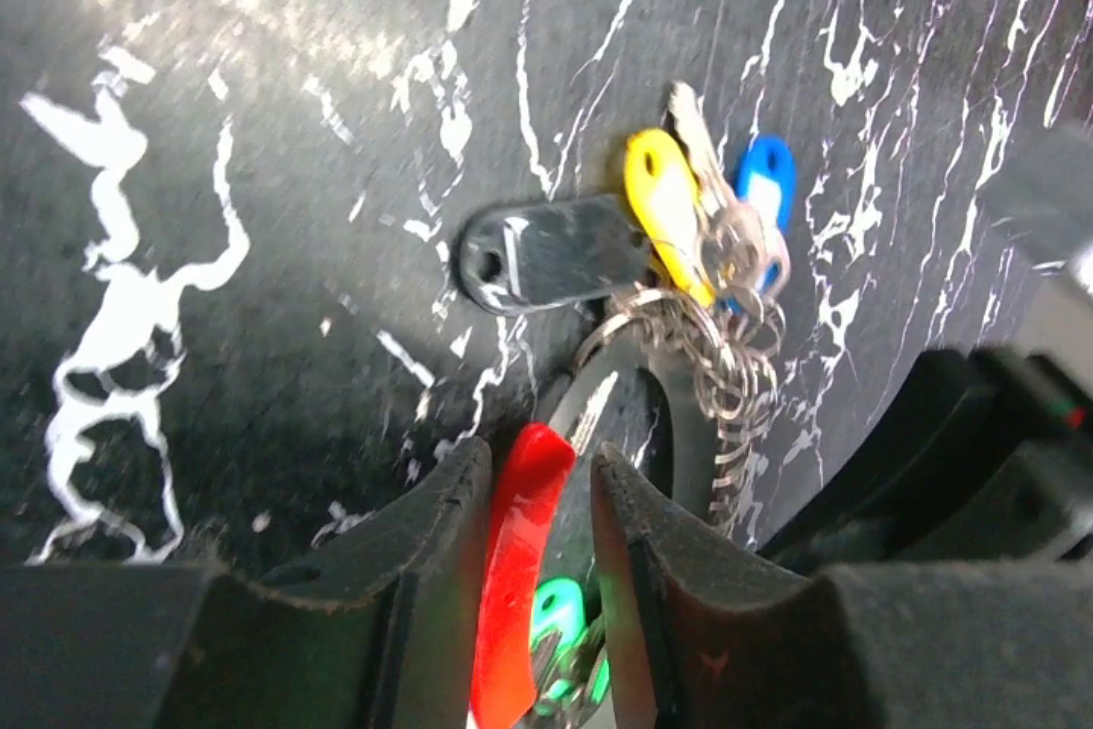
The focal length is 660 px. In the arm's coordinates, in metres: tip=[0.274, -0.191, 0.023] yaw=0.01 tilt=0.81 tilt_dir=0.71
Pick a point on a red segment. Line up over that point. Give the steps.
Red segment: pixel (542, 456)
Going straight down, the gripper lands at: (536, 448)
Error right in the picture: about 0.002 m
Error up in the picture: about -0.003 m
Picture right, in the arm's axes = (cos(yaw), sin(yaw)) = (cos(0.01), sin(0.01)) = (1.000, 0.010)
Picture up, in the arm's axes = (-sin(yaw), cos(yaw)) = (-0.010, 1.000)
Move = error right * picture right + error up * picture up = 0.002 * (1.000, 0.010) + (-0.003) * (-0.010, 1.000) = (0.002, -0.003) m
Goal = tip + move = (0.274, -0.191) + (0.002, -0.003) = (0.276, -0.194) m
Length of the move = sqrt(0.002^2 + (-0.003)^2) = 0.004 m
Lined up to begin with (within 0.02 m)? 0.004 < 0.02, so yes
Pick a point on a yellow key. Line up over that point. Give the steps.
Yellow key: pixel (659, 173)
Going straight down, the gripper lands at: (536, 448)
Error right in the picture: about 0.037 m
Error up in the picture: about 0.058 m
Picture right, in the arm's axes = (cos(yaw), sin(yaw)) = (cos(0.01), sin(0.01)) = (1.000, 0.010)
Picture up, in the arm's axes = (-sin(yaw), cos(yaw)) = (-0.010, 1.000)
Move = error right * picture right + error up * picture up = 0.037 * (1.000, 0.010) + 0.058 * (-0.010, 1.000) = (0.036, 0.058) m
Goal = tip + move = (0.274, -0.191) + (0.036, 0.058) = (0.310, -0.133) m
Length of the move = sqrt(0.036^2 + 0.058^2) = 0.068 m
Lined up to begin with (within 0.02 m)? 0.068 >= 0.02, so no
